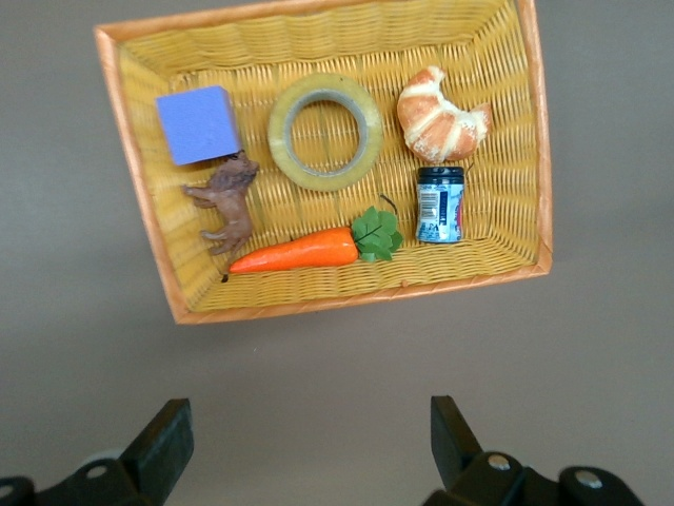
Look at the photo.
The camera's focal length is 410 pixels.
Would a coin placed midway between the croissant and the tape be on the right of the tape in the photo? yes
Which way would you flick the croissant, left or right from the camera's view, to shrink its gap to the tape? left
